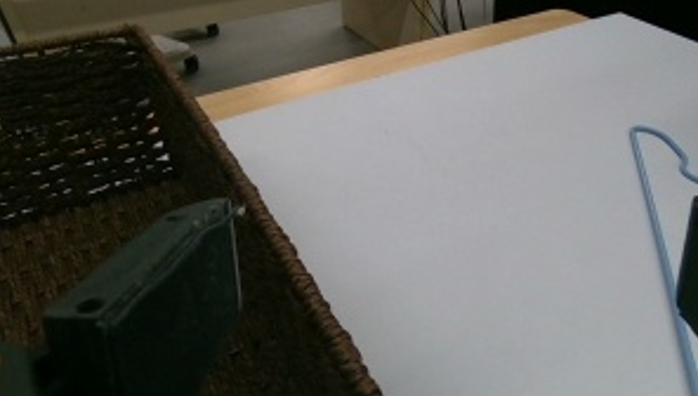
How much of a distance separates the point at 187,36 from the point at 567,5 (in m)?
1.49

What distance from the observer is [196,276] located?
8.3 centimetres

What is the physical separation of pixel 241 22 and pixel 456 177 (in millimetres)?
2057

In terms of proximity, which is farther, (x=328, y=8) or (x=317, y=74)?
(x=328, y=8)

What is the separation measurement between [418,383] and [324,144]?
0.23m

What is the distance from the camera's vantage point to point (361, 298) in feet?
1.01

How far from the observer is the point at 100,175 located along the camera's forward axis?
38.5 cm

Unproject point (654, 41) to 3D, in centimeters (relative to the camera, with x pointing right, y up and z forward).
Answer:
(38.0, 19.6, 59.5)

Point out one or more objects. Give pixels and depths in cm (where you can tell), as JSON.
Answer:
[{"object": "basket", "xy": [55, 144], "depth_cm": 36.1}, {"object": "hanger", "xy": [659, 215]}]

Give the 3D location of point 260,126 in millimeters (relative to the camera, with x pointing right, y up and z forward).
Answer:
(-78, 65, 469)

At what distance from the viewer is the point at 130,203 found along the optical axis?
1.258ft

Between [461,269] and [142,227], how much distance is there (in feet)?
0.71

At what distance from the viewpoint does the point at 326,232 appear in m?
0.36

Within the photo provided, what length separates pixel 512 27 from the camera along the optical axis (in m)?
0.67

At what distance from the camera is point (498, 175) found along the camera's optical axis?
39.6 centimetres

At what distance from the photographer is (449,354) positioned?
0.28 m

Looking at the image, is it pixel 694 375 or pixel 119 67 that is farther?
pixel 119 67
